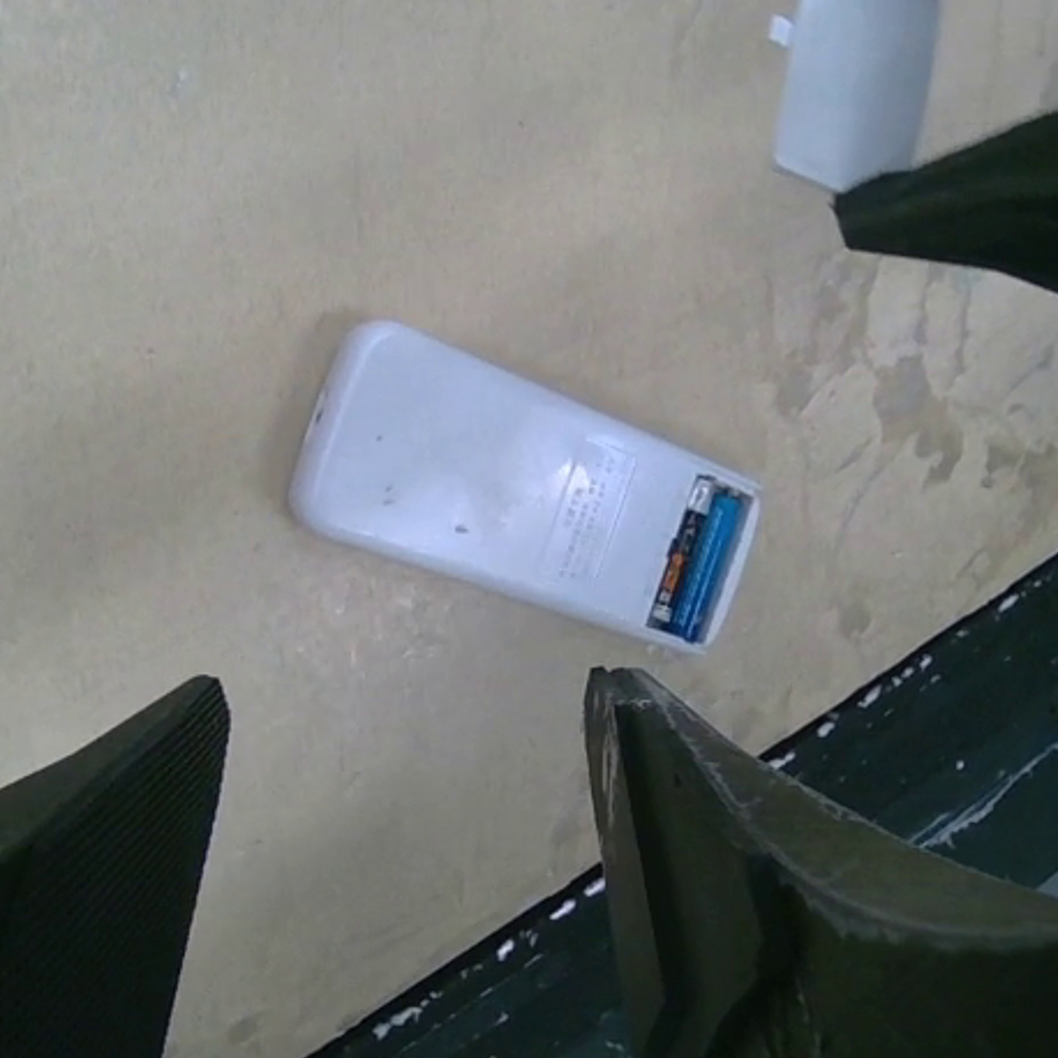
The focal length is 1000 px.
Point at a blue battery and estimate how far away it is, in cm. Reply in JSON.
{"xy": [726, 511], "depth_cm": 28.3}
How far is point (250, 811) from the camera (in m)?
0.25
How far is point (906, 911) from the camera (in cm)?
6.3
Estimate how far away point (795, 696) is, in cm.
32.2
